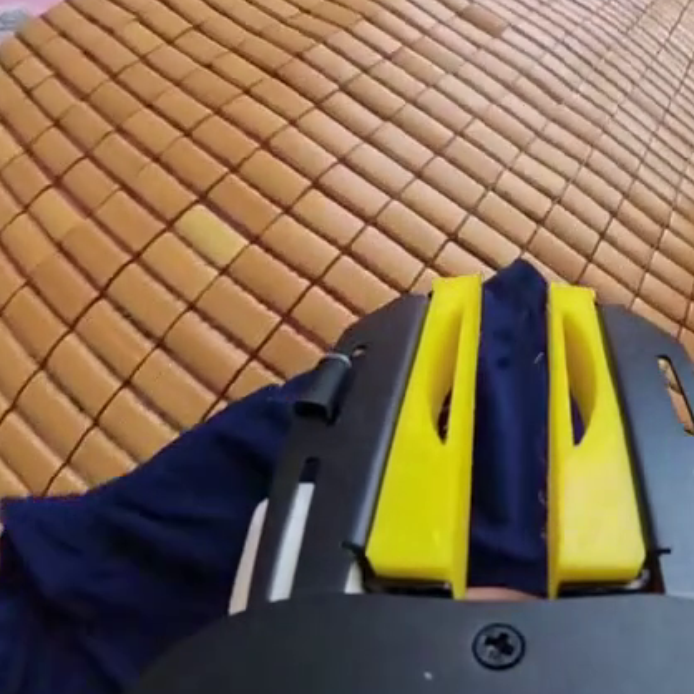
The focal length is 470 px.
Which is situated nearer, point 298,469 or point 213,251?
point 298,469

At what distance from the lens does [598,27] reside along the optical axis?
1.220 feet

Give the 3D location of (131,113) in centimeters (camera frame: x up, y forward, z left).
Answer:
(14.3, 28.3, 15.4)

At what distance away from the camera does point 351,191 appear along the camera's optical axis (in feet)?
0.93

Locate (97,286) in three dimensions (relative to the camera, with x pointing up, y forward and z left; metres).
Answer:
(0.028, 0.251, 0.141)

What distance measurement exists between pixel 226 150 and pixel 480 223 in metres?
0.17

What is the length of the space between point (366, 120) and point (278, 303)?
5.61 inches

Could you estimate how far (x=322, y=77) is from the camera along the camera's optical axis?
1.006ft

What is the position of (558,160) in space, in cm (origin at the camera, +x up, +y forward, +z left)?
(14.1, 30.8, -15.4)

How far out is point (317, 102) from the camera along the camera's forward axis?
0.30m

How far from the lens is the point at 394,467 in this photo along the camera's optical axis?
3.11 inches

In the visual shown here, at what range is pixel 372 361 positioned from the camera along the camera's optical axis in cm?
9.8

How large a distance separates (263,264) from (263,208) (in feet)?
0.12

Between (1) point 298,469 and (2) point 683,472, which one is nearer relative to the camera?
(2) point 683,472

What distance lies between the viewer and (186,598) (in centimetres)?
19.9

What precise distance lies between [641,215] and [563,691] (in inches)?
14.15

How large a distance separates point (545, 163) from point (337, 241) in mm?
170

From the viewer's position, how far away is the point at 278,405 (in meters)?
0.22

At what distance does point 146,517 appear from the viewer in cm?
20.0

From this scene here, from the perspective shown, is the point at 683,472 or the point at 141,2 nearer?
the point at 683,472

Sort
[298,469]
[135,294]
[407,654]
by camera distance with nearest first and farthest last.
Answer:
1. [407,654]
2. [298,469]
3. [135,294]

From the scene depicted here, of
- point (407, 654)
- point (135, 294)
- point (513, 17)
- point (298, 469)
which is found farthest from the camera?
point (513, 17)

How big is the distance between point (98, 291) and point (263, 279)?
9.4 centimetres
